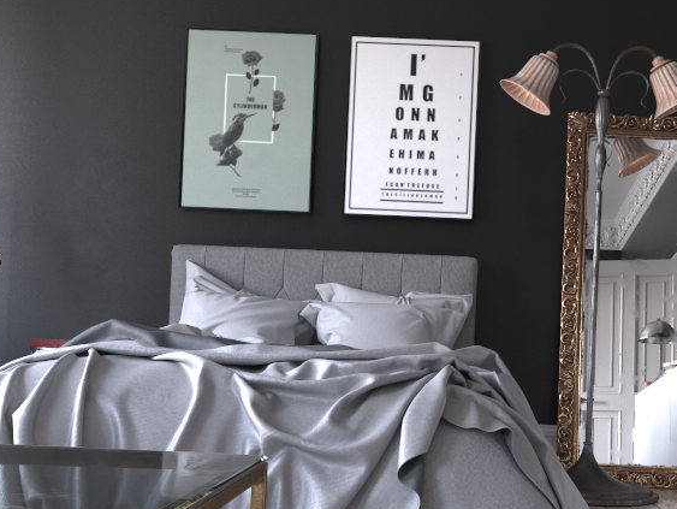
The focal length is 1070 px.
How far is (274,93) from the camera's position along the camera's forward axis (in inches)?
256

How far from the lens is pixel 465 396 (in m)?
3.68

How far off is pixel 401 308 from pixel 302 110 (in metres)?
1.46

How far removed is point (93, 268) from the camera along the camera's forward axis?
6581mm

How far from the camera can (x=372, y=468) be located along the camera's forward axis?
136 inches

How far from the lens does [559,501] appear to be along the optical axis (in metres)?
3.50

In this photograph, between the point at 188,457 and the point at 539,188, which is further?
the point at 539,188

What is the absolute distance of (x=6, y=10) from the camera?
6.77 metres

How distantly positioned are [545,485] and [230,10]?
4.06 metres

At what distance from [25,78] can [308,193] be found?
6.02ft

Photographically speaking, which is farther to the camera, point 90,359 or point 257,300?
point 257,300

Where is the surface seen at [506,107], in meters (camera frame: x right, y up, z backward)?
(1.01, 0.88, -6.41)

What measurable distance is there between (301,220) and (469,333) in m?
1.22

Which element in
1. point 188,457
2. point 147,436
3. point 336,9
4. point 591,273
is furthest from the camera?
point 336,9

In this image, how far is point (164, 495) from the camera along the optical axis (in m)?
1.35

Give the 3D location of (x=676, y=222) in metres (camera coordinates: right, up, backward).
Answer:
(1.99, 0.20, -6.17)

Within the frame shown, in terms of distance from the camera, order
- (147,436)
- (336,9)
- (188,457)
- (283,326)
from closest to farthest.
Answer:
(188,457), (147,436), (283,326), (336,9)

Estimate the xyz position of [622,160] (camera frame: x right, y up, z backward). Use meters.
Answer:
(1.68, 0.56, -6.26)

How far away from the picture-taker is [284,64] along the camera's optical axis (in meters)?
6.52

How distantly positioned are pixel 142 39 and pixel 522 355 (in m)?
2.96

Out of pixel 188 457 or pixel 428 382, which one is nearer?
pixel 188 457

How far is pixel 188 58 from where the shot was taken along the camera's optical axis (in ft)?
21.6

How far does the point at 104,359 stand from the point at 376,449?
1.16m
